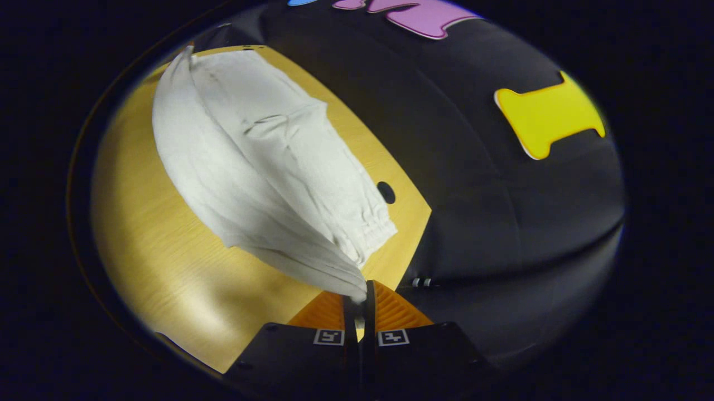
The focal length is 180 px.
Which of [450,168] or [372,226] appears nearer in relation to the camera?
[372,226]

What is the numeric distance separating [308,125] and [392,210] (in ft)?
0.822

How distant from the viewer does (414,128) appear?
36.0 centimetres

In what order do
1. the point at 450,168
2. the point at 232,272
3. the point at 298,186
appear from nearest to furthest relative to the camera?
the point at 232,272 → the point at 298,186 → the point at 450,168

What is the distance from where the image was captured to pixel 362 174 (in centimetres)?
33.2

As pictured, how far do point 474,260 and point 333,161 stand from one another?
0.446 m

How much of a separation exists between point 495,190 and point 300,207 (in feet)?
1.311

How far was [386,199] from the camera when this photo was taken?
36.4 cm

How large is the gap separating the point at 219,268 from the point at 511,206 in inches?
21.04

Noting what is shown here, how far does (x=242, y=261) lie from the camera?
0.522 feet

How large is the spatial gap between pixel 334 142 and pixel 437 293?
0.492 meters

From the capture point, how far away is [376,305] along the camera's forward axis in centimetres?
9.1

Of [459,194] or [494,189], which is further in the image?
[459,194]

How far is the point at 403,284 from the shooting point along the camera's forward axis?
1.714 feet

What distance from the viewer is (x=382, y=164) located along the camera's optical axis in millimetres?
423

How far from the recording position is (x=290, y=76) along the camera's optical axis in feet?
1.215

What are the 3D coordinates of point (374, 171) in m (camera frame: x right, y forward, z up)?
(0.037, 0.387, 0.085)

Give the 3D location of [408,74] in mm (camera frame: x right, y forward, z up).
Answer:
(107, 270, 315)

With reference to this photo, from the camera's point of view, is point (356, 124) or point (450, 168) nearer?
point (450, 168)

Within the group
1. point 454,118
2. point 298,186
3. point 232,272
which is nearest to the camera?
point 232,272

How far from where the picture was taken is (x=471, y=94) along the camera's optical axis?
22.2 cm

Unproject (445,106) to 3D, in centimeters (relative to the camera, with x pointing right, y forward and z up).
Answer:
(17.7, 27.8, 22.8)

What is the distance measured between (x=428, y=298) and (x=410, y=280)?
12.6cm
